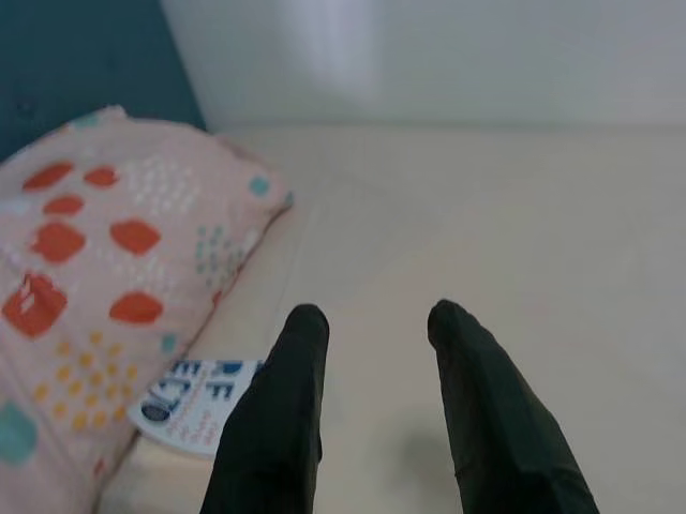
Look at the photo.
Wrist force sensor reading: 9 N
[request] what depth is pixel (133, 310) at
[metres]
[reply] around 0.538 m
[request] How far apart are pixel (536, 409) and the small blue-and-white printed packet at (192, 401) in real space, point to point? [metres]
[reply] around 0.534 m
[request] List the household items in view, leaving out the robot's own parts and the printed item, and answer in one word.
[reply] Pillow
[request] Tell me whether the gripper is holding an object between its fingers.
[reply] No, there is nothing between the gripper's fingers.
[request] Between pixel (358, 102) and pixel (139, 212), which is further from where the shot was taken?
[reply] pixel (358, 102)
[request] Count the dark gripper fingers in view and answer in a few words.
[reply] Two gripper fingers
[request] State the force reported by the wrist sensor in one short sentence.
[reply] The wrist force sensor reads 9 N.
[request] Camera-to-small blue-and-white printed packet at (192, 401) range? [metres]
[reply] around 0.532 m
